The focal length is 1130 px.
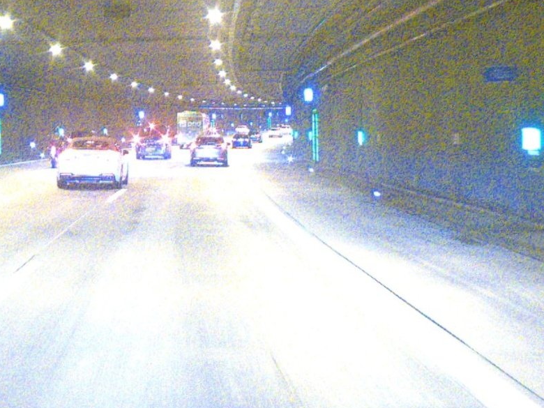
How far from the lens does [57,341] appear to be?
825 centimetres

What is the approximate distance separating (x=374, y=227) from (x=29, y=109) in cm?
4948

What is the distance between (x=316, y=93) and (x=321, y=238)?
1486 inches

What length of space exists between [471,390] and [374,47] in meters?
27.0

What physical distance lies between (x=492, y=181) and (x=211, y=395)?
14841mm

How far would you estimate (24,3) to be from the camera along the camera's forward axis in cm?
3109

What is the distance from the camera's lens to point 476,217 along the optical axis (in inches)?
787

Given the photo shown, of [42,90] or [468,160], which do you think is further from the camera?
[42,90]

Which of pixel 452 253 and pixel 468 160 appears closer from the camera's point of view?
pixel 452 253

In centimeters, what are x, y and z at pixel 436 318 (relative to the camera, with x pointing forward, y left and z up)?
(995, -142, -94)

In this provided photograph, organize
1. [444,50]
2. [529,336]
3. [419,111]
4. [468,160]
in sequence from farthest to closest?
[419,111] → [444,50] → [468,160] → [529,336]

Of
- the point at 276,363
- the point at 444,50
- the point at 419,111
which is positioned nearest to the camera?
the point at 276,363

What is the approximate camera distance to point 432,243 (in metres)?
16.5

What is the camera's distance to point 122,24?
37936 mm

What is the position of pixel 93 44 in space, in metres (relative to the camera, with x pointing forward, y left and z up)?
(45.88, 7.39, 6.26)

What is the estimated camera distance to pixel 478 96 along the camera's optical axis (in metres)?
21.6

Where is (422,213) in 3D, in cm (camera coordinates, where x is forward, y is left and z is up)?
(2224, -291, -15)

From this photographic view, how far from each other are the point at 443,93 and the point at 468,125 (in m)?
2.11

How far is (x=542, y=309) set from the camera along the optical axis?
10.4 metres

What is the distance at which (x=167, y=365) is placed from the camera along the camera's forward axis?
7543 mm

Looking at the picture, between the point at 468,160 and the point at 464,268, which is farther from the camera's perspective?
the point at 468,160

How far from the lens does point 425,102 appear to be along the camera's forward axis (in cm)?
2636

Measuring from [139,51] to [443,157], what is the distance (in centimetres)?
2847
